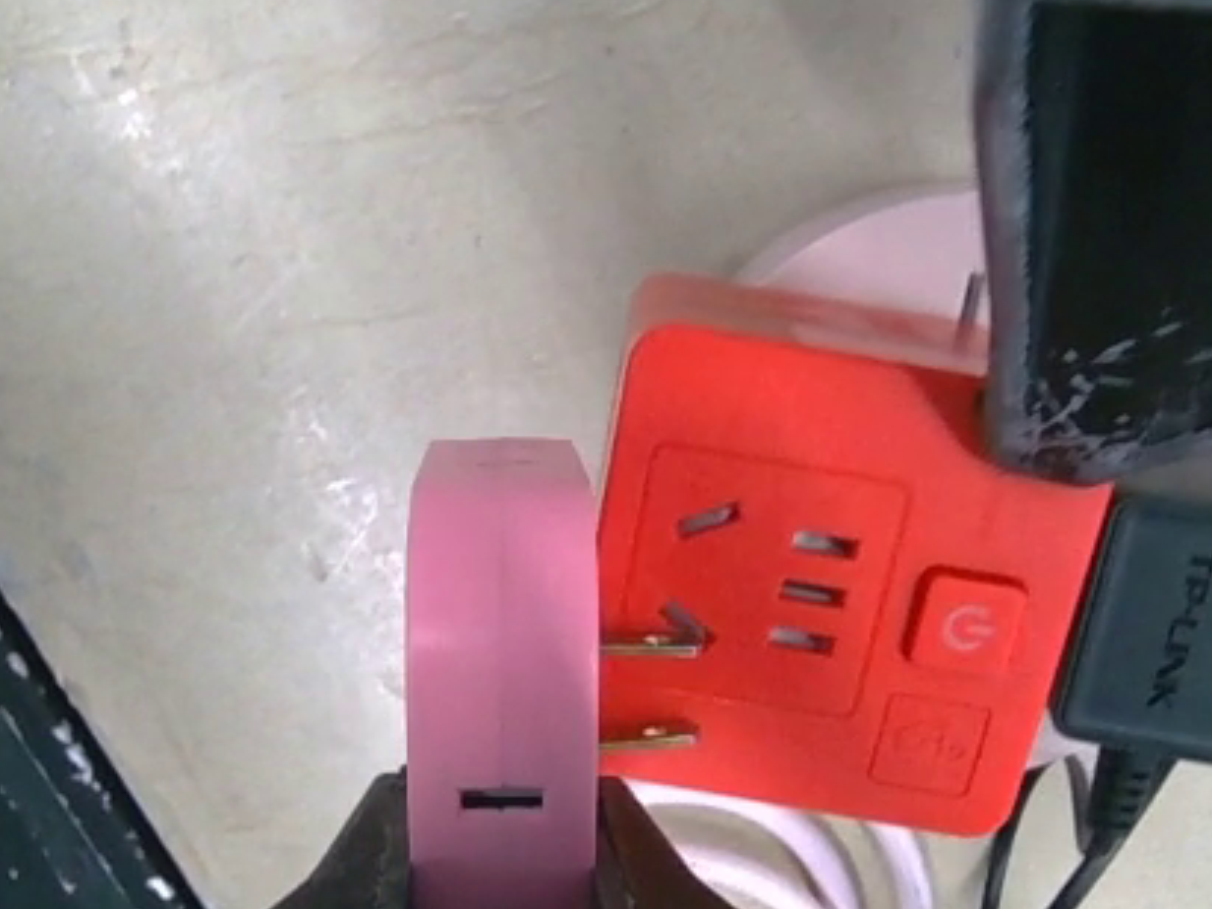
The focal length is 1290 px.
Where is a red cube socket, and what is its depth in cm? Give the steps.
Pixel: (827, 553)
Edge pixels: (800, 807), (878, 359)
Size in the image = √((878 − 800)² + (807 − 359)²) = 455 px
Physical size ≈ 5.8 cm
Distance from the camera = focal length × physical size ÷ size in the image = 1290 × 5.8 ÷ 455 = 16.4 cm
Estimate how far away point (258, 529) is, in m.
0.26
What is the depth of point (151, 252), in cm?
24.0
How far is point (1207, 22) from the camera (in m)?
0.09
